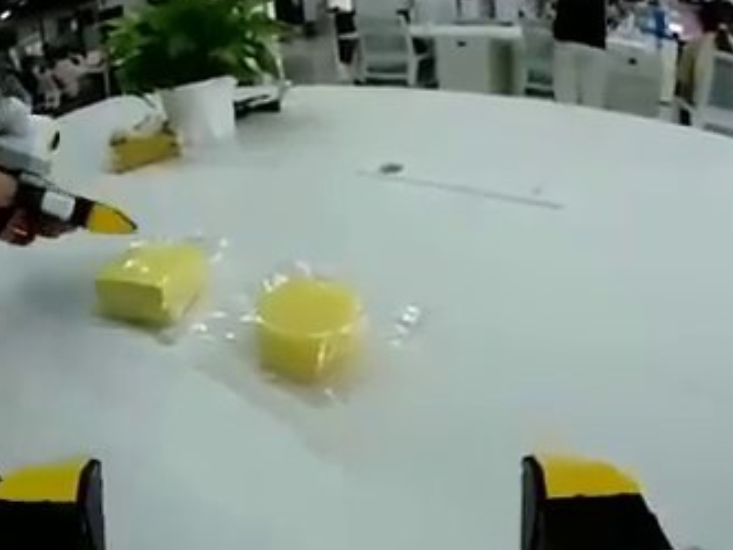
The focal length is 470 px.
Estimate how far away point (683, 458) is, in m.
0.20
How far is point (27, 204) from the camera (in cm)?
41.6
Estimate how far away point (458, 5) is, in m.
5.09
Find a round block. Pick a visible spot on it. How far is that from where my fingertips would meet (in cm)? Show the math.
Where the fingertips would meet: at (348, 449), depth ≈ 12.8 cm
Round block: at (307, 325), depth ≈ 32.1 cm
Forward = object depth - fingertip depth = 32.1 - 12.8 = 19.3 cm
Right of the fingertips ≈ -1.2 cm
Down from the fingertips ≈ -0.9 cm
Straight-line distance = √(forward² + right² + down²) = √(19.3² + (-1.2)² + (-0.9)²) = 19.4 cm
